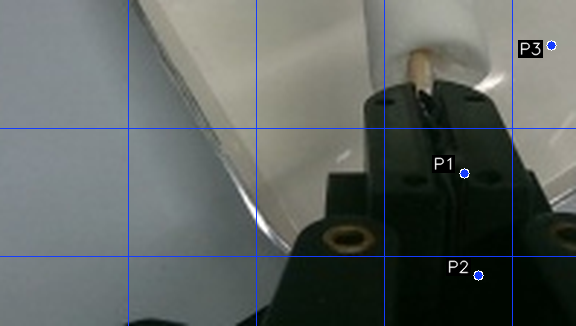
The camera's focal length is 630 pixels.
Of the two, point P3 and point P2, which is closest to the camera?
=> point P2
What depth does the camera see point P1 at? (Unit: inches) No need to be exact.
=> approx. 3 in
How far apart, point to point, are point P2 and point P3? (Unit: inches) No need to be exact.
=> approx. 5 in
